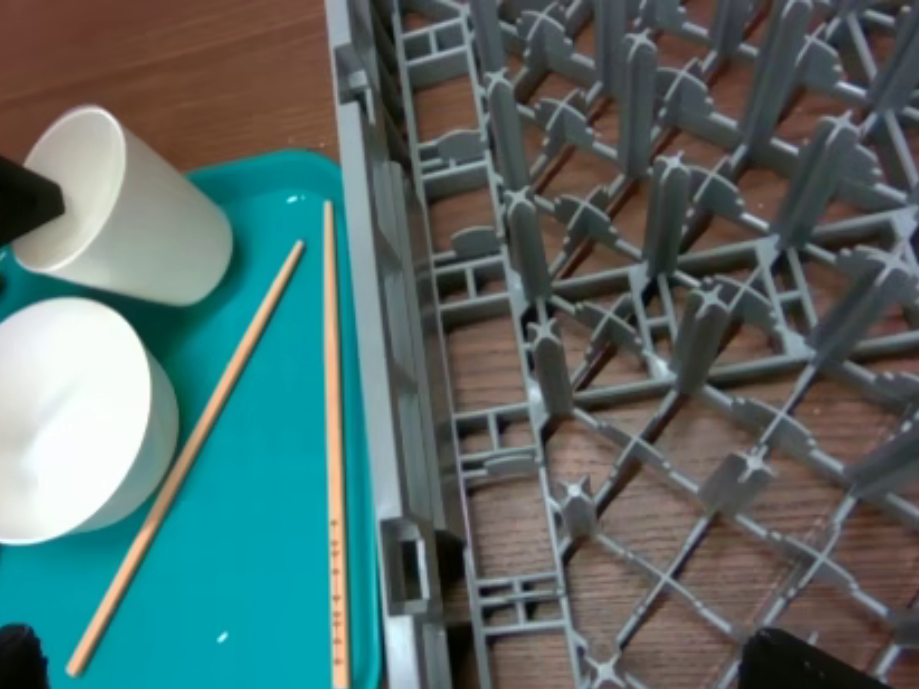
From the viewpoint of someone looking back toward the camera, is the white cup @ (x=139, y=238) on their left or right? Right
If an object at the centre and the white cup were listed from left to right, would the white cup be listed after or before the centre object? Before
